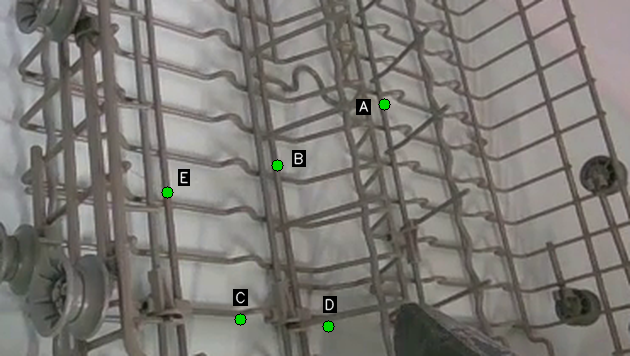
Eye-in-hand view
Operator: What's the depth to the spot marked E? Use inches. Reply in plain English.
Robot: About 15.2 inches from the camera.
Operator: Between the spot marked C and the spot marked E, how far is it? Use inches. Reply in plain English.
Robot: approx 3.1 inches
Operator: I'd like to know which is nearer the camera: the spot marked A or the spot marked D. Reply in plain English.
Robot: That's the spot marked D.
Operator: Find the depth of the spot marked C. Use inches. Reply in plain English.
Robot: It's roughly 15.4 inches from the lens.
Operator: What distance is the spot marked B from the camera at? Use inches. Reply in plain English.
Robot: It's about 17.9 inches away.
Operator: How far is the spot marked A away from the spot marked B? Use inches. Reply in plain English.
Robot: Roughly 5.8 inches.
